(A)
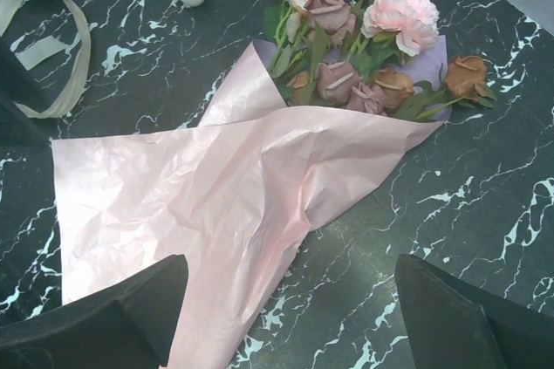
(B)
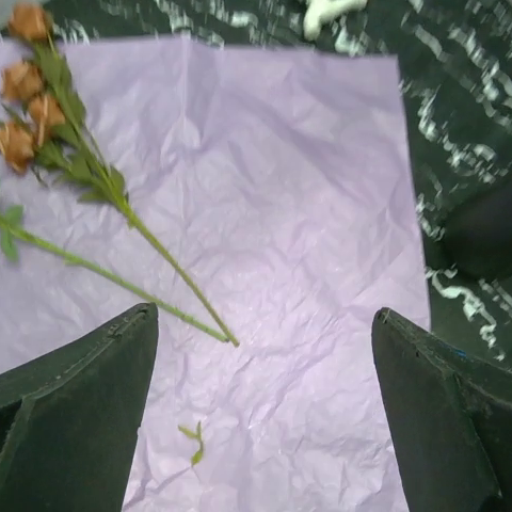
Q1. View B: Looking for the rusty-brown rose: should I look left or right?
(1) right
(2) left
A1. (2)

